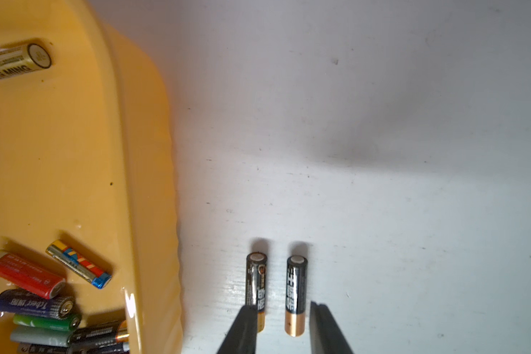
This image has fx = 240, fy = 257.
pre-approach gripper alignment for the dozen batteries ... 15.5 cm left, then 6.9 cm down.
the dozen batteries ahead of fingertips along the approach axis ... 4.6 cm.
